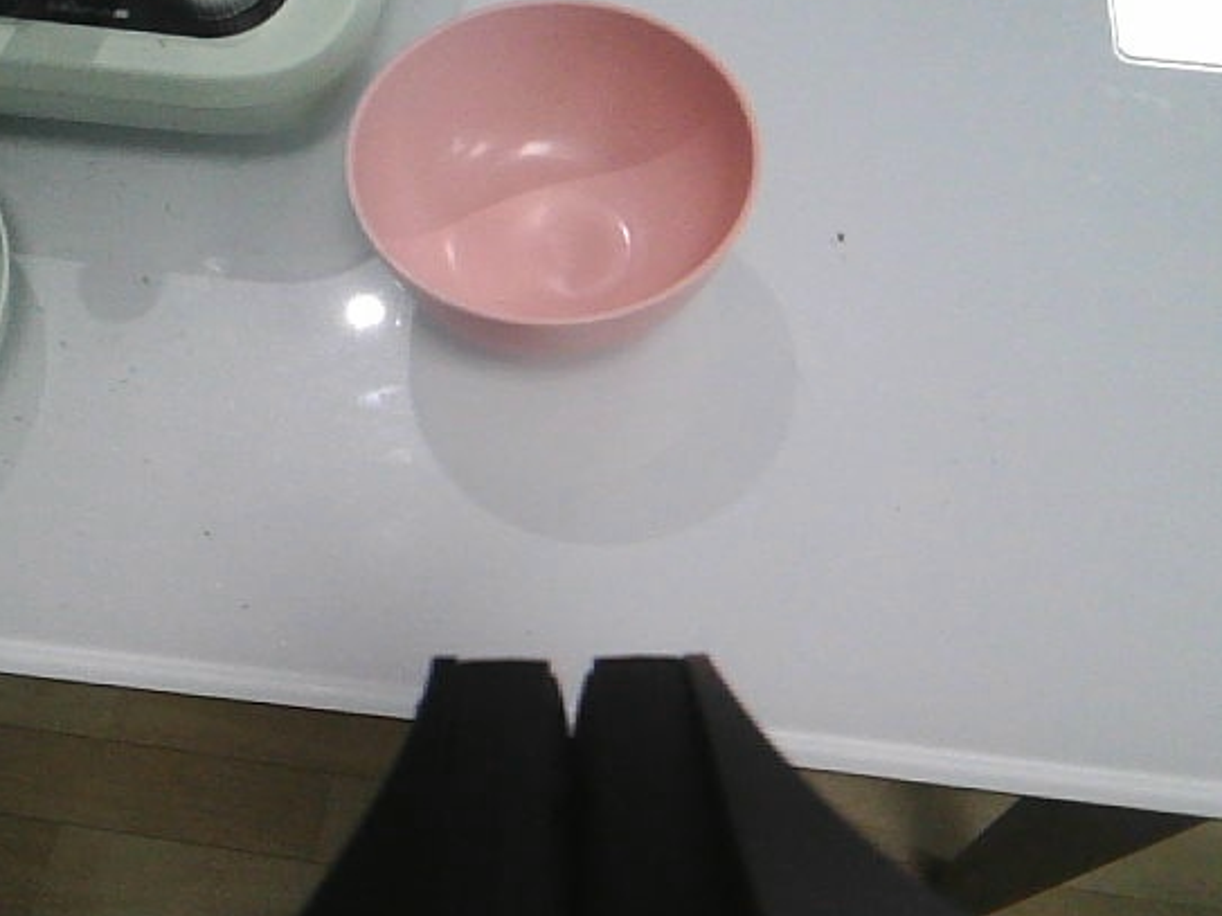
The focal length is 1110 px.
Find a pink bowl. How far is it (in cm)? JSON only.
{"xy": [554, 154], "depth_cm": 40.4}
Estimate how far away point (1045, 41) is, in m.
0.457
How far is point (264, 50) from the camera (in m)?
0.381
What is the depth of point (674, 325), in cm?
39.8
